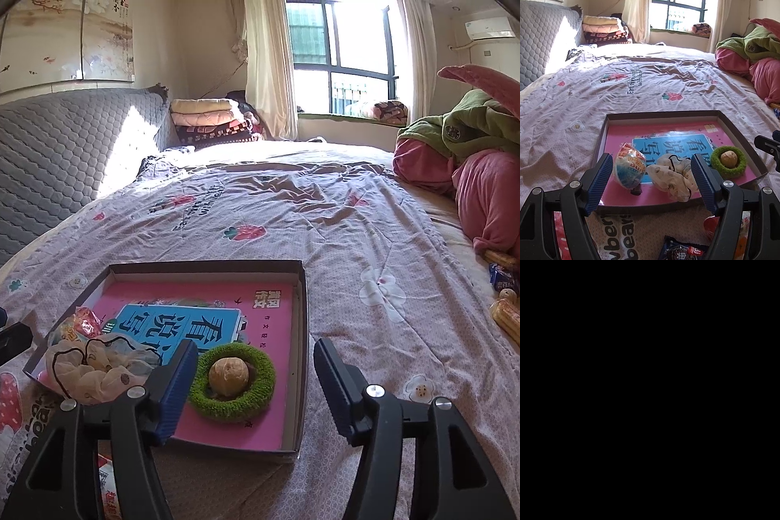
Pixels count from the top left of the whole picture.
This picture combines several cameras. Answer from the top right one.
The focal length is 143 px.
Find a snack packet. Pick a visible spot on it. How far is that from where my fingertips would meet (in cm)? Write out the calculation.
Where the fingertips would meet: at (652, 155), depth ≈ 13.1 cm
Snack packet: at (629, 167), depth ≈ 18.7 cm
Ahead = object depth − fingertip depth = 18.7 − 13.1 = 5.6 cm
Right of the fingertips ≈ -3.3 cm
Down from the fingertips ≈ 3.3 cm
Total distance = √(ahead² + right² + down²) = √(5.6² + (-3.3)² + 3.3²) = 7.3 cm
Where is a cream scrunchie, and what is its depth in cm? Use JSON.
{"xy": [674, 177], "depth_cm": 14.9}
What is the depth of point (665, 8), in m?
2.653
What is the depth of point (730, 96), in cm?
53.1
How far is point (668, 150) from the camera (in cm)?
28.0
